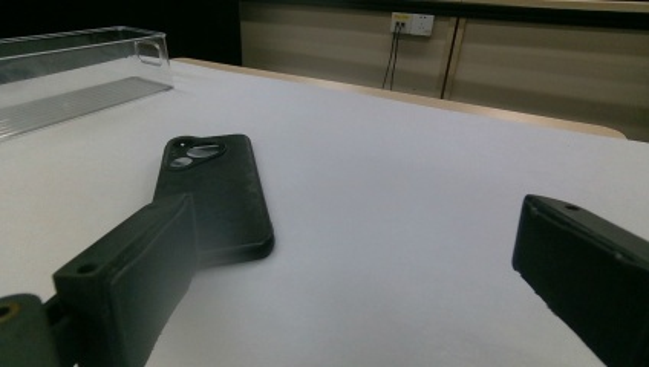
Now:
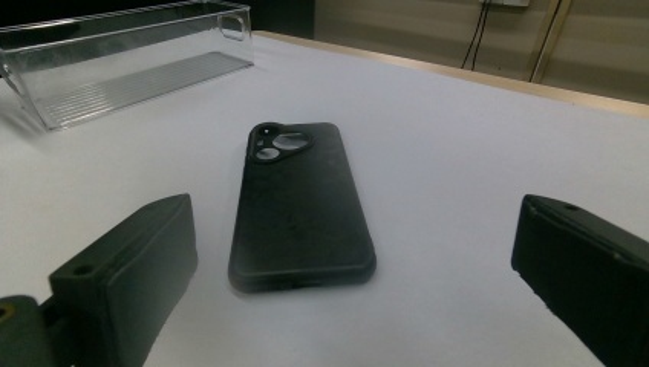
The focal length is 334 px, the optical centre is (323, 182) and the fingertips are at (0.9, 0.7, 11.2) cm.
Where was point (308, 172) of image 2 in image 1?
[218, 174]
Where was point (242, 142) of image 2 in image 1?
[158, 156]
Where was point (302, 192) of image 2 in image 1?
[211, 191]
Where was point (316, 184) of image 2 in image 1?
[224, 183]
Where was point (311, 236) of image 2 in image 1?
[217, 224]
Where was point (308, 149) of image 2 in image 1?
[219, 156]
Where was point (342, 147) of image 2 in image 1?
[251, 154]
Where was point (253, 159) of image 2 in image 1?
[166, 168]
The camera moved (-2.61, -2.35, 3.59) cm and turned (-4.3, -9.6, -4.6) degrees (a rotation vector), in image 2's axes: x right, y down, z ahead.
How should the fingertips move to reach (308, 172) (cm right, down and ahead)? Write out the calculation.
In image 1: (218, 174)
Lens distortion: small
Without the rotation = (218, 174) rotated by (4.3, 9.6, 4.6) degrees = (278, 144)
Disparity in x = 278 - 308 = -30 px
Pixels from centre = 278 - 323 = -45 px
Depth = (focal length · move right - pixels from centre · move ahead) / disparity = (334 · (-2.61) - (-45) · 3.59) / (-30) = (-871.74 - (-161.55)) / (-30) = -710.19 / (-30) = 23.7 cm
Right of the camera = (x - centre x) · depth / focal length = (308 - 323) · 23.7 / 334 = -1.1 cm
Down from the camera = (y - centre y) · depth / focal length = (172 - 182) · 23.7 / 334 = -0.7 cm
Offset = (right, down, depth) - fingertips = (-1.1, -0.7, 23.7) - (0.9, 0.7, 11.2) = (-2.0, -1.4, 12.5) cm
If I closed now, would that point be between the fingertips? no
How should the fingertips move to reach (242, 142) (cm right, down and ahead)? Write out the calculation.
In image 1: (158, 156)
Lens distortion: small
Without the rotation = (158, 156) rotated by (4.3, 9.6, 4.6) degrees = (225, 123)
Disparity in y = 123 - 142 = -19 px
Pixels from centre = 123 - 182 = -59 px
Depth = (focal length · move down - pixels from centre · move ahead) / disparity = (334 · (-2.35) - (-59) · 3.59) / (-19) = (-784.9 - (-211.81)) / (-19) = -573.09 / (-19) = 30.2 cm
Right of the camera = (x - centre x) · depth / focal length = (242 - 323) · 30.2 / 334 = -7.3 cm
Down from the camera = (y - centre y) · depth / focal length = (142 - 182) · 30.2 / 334 = -3.6 cm
Offset = (right, down, depth) - fingertips = (-7.3, -3.6, 30.2) - (0.9, 0.7, 11.2) = (-8.2, -4.3, 19.0) cm
If I closed now, would that point be between the fingertips? no
